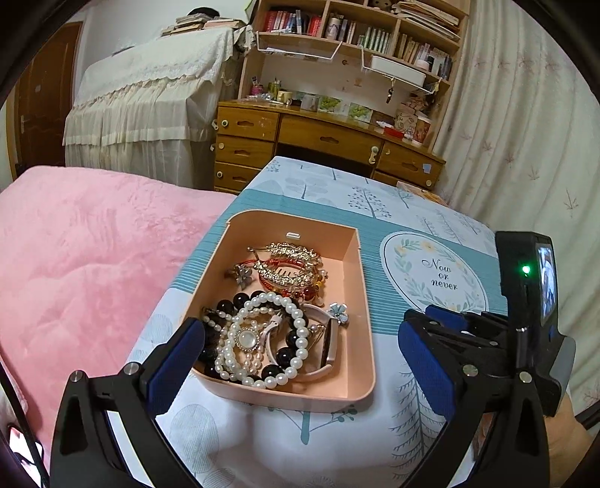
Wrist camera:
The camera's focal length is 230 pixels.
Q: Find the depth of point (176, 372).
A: 0.075m
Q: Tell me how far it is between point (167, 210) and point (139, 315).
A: 0.294m
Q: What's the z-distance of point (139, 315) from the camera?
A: 0.288m
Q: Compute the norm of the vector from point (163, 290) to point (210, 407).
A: 0.269m
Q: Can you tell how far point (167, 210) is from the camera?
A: 0.490m
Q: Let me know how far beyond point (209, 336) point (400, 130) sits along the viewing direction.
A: 1.033m
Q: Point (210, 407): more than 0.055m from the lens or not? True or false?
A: true
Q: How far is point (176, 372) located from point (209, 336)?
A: 0.087m
